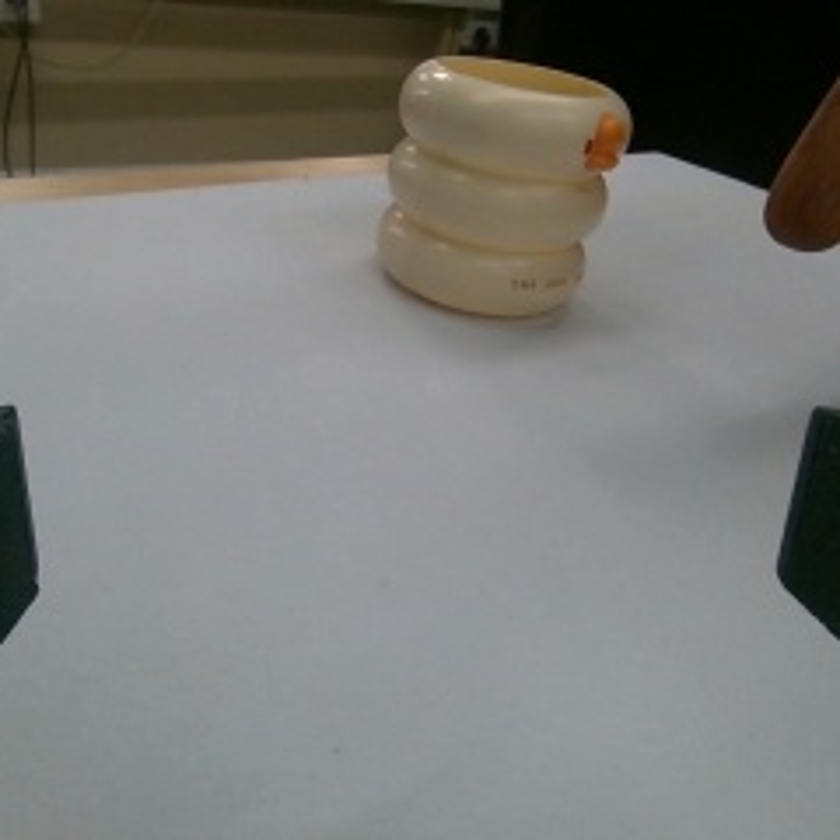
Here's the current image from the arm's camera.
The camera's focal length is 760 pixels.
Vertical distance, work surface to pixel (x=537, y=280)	24 millimeters.
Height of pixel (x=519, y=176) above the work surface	68 millimeters.
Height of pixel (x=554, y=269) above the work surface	29 millimeters.
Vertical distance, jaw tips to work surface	90 millimeters.
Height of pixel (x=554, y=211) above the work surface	56 millimeters.
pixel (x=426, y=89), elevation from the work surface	92 millimeters.
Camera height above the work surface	153 millimeters.
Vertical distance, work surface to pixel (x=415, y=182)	55 millimeters.
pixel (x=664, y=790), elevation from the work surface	0 millimeters.
